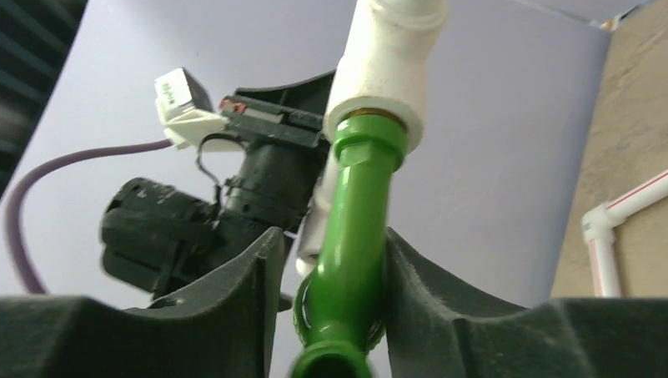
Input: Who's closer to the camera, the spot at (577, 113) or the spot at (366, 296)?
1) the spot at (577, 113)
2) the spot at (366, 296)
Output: 2
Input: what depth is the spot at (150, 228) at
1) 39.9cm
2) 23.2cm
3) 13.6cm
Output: 2
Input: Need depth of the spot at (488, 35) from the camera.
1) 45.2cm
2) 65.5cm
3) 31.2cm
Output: 2
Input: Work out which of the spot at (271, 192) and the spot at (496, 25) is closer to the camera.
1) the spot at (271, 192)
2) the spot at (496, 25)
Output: 1
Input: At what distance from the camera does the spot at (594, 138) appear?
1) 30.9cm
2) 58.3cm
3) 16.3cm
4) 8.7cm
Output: 2
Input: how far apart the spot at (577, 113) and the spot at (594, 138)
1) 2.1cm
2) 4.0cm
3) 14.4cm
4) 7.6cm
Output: 4
